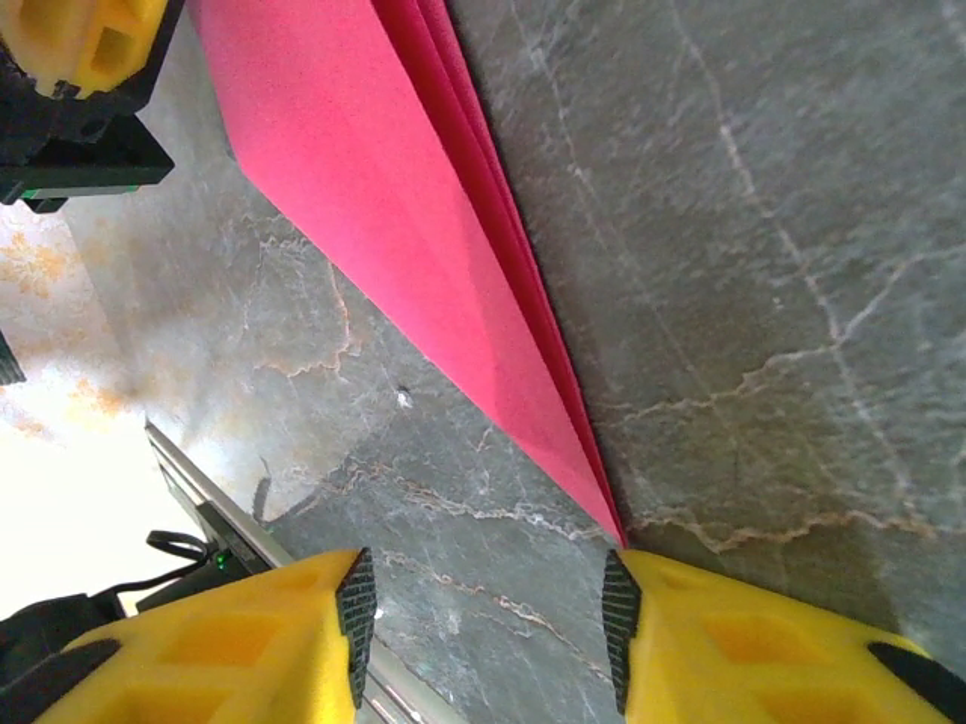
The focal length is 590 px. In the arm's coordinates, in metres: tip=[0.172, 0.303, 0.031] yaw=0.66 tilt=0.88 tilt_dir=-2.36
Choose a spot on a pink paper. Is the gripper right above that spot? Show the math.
Pink paper: at (356, 124)
Spot straight below the gripper: (568, 524)
Gap right in the picture ≈ -0.052 m
Gap up in the picture ≈ 0.060 m
Picture right, in the arm's axes = (cos(yaw), sin(yaw)) = (cos(0.66), sin(0.66)) = (0.790, 0.613)
Picture up, in the arm's axes = (-sin(yaw), cos(yaw)) = (-0.613, 0.790)
Move = gap right * picture right + gap up * picture up = -0.052 * (0.790, 0.613) + 0.060 * (-0.613, 0.790) = (-0.078, 0.016) m
New position = tip + move = (0.172, 0.303) + (-0.078, 0.016) = (0.094, 0.319) m
Length of the move = sqrt((-0.078)^2 + 0.016^2) = 0.080 m
Lined up (within 0.02 m)? 0.080 >= 0.02, so no
